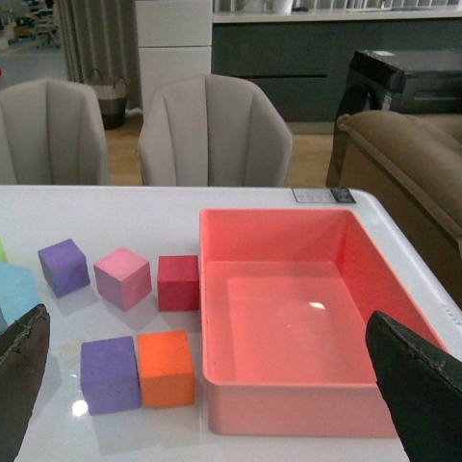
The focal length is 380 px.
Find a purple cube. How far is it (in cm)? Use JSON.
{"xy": [110, 373], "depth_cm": 41.4}
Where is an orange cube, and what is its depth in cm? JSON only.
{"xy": [167, 368], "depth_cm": 41.6}
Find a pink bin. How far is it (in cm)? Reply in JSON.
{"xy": [302, 405], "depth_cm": 37.0}
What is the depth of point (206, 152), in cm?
126.1
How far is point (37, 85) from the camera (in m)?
1.21
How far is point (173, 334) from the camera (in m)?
0.45
